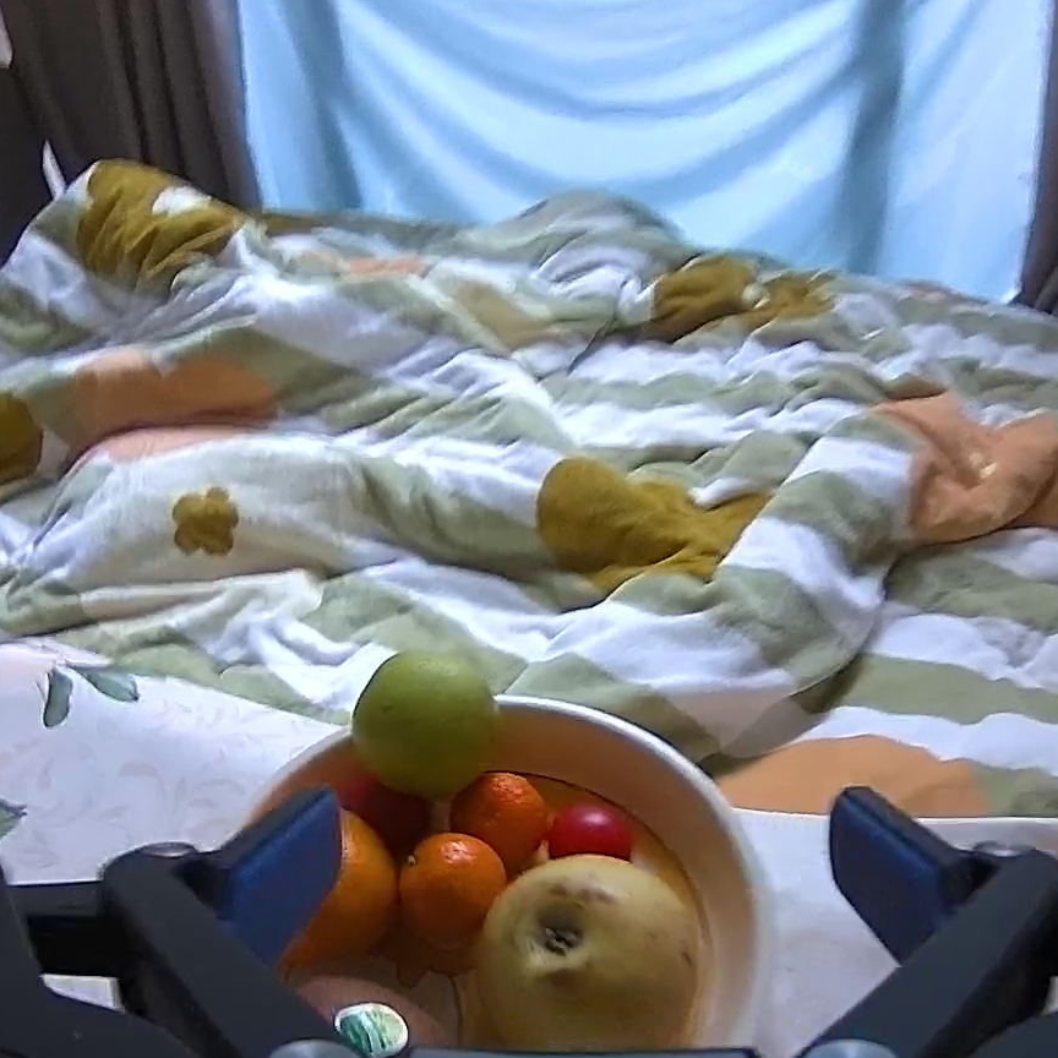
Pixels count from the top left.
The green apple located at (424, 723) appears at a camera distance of 30.3 centimeters.
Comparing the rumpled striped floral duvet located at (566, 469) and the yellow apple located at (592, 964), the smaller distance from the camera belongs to the yellow apple.
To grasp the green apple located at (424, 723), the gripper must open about 5.4 centimeters.
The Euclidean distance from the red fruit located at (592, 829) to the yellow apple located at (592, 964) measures 7.5 centimeters.
